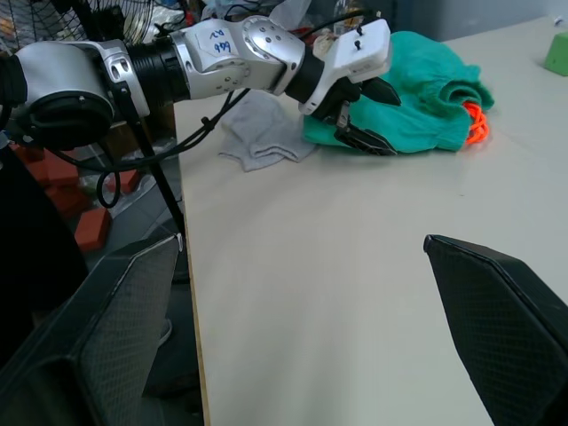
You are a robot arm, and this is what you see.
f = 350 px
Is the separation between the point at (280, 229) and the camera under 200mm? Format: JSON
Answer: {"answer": false}
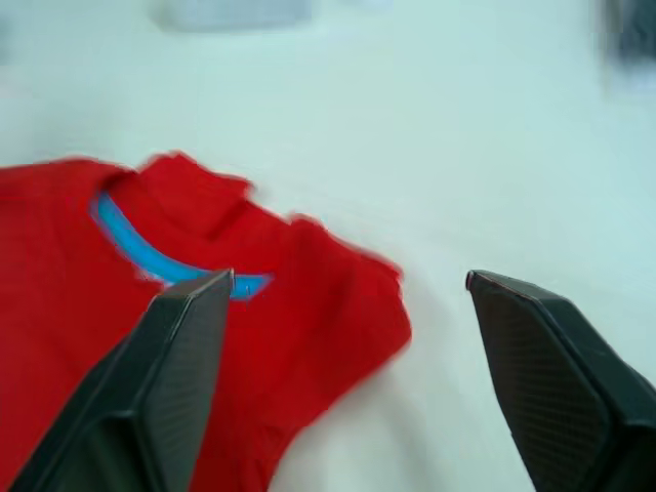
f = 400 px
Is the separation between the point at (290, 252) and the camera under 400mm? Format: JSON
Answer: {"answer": true}
